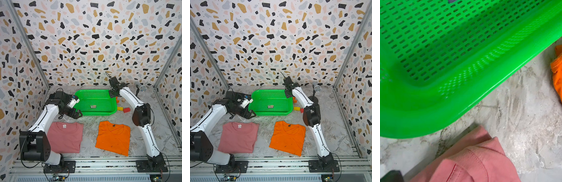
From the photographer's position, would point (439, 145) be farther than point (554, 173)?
No

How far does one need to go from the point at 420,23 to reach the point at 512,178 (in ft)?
0.729

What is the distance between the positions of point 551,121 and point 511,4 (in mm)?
187

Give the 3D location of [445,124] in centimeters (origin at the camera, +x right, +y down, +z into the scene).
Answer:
(-1.9, 2.5, 13.9)

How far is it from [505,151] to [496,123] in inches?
1.63

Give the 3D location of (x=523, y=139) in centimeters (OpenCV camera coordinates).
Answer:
(8.2, 7.0, 25.6)

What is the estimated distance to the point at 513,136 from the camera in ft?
0.831

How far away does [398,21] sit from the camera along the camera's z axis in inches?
8.63

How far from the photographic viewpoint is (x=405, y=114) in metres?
0.136

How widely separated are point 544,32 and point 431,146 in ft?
0.617

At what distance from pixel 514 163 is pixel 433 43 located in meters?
0.199

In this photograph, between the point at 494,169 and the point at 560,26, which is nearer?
the point at 560,26

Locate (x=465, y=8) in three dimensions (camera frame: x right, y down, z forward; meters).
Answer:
(-0.007, -0.111, 0.236)

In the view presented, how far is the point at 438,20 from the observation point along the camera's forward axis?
0.230m

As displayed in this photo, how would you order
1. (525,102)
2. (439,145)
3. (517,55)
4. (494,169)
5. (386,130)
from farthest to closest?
1. (525,102)
2. (439,145)
3. (494,169)
4. (517,55)
5. (386,130)

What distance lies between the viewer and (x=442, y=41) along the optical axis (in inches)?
9.03

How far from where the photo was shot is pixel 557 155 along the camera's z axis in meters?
0.267

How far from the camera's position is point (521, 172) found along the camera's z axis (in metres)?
0.255

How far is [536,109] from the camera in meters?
0.262

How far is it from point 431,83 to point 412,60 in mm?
36

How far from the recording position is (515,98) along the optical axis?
0.256 m

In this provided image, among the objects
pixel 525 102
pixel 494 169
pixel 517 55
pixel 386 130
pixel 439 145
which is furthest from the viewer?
pixel 525 102

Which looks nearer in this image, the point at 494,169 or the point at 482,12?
the point at 494,169
